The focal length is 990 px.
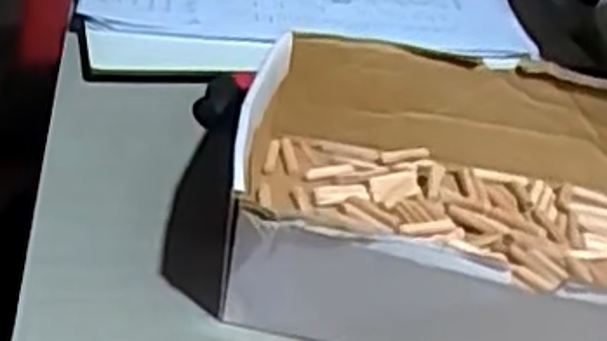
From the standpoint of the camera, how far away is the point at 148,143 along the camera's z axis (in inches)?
20.99

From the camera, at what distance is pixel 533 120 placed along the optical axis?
1.702 ft

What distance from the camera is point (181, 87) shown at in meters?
0.573

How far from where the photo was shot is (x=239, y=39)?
0.601 m

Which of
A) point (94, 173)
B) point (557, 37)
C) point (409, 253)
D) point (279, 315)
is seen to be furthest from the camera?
point (557, 37)

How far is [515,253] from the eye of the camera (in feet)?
1.525

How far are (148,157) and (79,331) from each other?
0.143 meters

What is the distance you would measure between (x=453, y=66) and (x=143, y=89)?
179 millimetres

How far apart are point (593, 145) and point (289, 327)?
0.657 ft

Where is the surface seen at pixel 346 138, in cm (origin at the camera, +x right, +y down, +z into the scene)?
(2.2, -1.7, 52.9)

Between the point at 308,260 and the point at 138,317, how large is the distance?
81mm

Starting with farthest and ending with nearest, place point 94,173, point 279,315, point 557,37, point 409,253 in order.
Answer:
point 557,37
point 94,173
point 279,315
point 409,253

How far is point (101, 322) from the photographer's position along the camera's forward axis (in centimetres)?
40.8

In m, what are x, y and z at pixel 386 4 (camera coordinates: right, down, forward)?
(0.054, -0.109, 0.655)

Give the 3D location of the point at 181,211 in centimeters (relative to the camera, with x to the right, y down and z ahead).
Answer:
(-5.8, 1.9, 46.5)

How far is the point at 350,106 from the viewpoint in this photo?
20.41 inches

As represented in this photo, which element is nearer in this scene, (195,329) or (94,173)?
(195,329)

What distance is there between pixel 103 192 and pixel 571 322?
23.2 centimetres

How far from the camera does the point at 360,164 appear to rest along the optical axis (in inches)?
20.14

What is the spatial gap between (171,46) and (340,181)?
15.6 centimetres

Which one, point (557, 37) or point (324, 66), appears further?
point (557, 37)

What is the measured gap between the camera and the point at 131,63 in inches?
22.77

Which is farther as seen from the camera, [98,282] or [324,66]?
[324,66]
